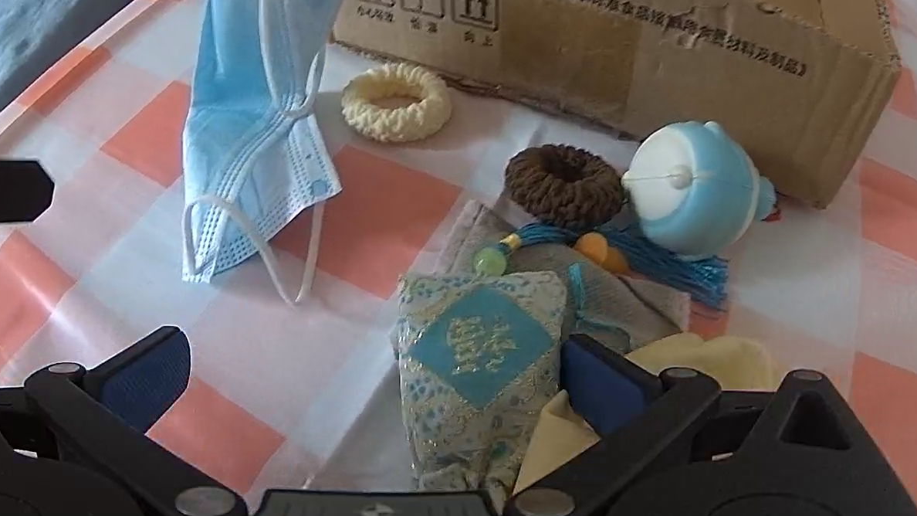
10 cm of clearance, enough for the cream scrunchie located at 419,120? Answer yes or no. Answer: Yes
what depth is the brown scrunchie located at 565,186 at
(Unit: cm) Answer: Roughly 18.4 cm from the viewpoint.
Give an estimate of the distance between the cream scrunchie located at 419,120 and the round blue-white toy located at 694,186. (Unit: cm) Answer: That's roughly 10.9 cm.
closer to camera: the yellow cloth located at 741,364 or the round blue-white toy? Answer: The yellow cloth is nearer the lens.
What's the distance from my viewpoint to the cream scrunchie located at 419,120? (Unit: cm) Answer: 22.6 cm.
